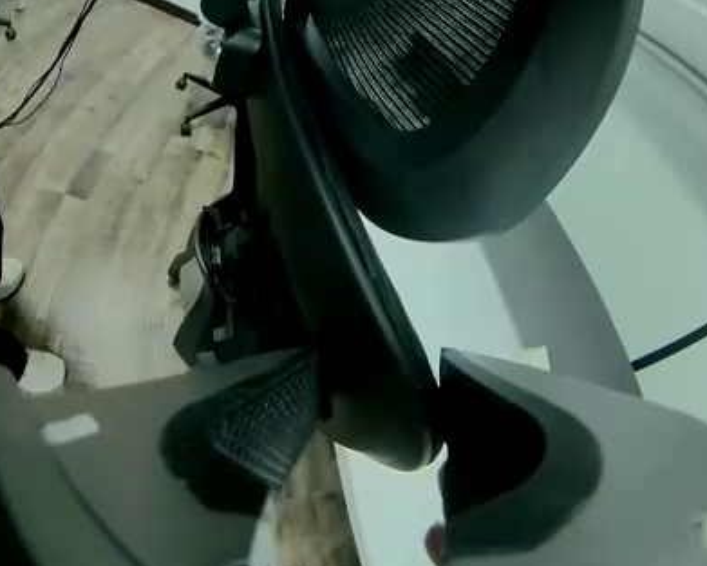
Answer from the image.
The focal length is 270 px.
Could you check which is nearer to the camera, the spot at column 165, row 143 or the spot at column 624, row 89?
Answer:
spot at column 624, row 89
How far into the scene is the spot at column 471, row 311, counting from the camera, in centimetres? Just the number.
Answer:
63.4
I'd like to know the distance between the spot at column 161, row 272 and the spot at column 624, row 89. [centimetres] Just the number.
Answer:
184.3
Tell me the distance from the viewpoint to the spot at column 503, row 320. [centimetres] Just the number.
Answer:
69.2
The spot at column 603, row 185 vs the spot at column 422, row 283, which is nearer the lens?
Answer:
spot at column 422, row 283
